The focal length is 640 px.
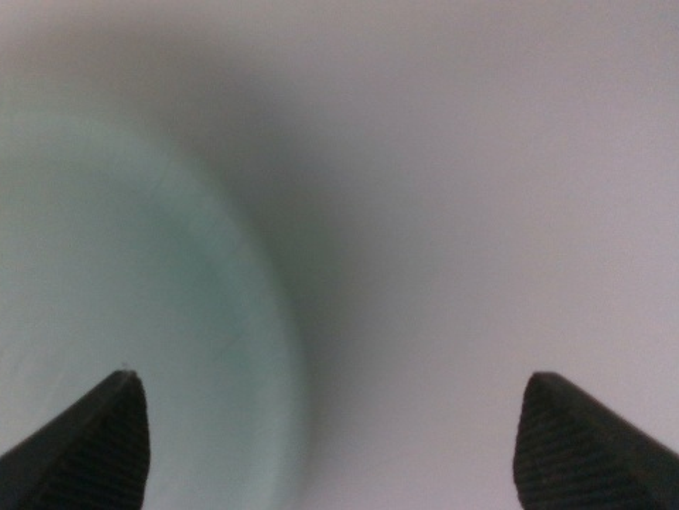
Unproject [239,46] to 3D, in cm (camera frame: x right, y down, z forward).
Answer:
(-3.0, -6.2, 18.9)

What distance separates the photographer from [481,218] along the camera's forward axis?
0.191 meters

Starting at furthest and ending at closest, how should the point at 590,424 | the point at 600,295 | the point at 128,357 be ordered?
the point at 128,357 → the point at 600,295 → the point at 590,424

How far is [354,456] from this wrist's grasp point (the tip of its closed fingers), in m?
0.098

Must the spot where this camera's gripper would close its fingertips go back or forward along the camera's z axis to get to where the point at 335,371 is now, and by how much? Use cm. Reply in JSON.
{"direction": "forward", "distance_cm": 8.8}

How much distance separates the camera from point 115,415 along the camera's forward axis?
100 millimetres

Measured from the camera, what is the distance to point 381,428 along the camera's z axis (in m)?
0.208

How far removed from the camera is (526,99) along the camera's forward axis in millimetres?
183

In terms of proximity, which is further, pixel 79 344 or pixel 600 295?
pixel 79 344

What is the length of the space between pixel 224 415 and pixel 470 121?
12.1 centimetres

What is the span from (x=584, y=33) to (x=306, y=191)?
8.8 centimetres

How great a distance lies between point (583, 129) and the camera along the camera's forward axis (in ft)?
0.606

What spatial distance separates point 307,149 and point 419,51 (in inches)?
1.66

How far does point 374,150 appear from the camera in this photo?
0.626 feet

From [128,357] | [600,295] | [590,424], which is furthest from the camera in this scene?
[128,357]

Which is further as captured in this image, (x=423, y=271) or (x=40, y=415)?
(x=40, y=415)

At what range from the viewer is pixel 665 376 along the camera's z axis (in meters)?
0.192

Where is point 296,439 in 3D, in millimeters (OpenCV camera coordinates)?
(-14, 61, 212)

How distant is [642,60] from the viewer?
179 mm

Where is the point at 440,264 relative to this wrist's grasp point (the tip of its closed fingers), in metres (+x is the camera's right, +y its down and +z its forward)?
(0.032, -0.029, 0.076)

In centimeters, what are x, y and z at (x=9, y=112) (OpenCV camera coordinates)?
(-10.8, -4.7, 20.5)

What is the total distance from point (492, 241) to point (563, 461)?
97mm

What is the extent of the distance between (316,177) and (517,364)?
83mm

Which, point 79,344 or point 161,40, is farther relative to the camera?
point 79,344

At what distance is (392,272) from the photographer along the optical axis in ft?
0.649

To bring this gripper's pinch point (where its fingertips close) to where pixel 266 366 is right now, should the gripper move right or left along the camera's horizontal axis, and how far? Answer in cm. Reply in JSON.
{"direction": "left", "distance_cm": 2.2}
